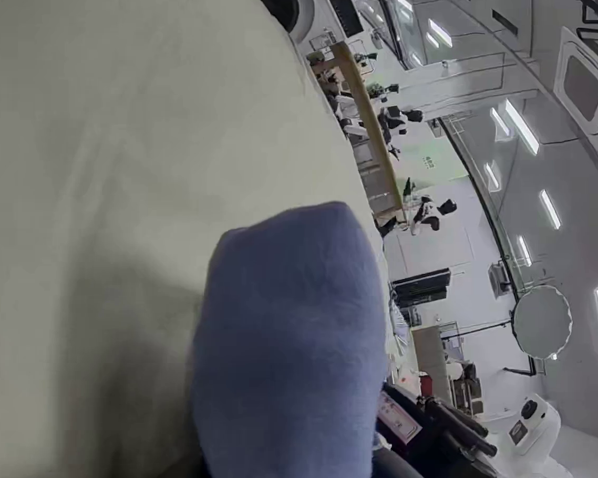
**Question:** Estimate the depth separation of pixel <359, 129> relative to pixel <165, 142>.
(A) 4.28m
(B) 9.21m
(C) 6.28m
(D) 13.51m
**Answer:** (A)

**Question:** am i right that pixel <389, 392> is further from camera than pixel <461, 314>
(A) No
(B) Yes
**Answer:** (A)

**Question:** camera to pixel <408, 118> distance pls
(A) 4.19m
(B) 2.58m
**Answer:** (A)

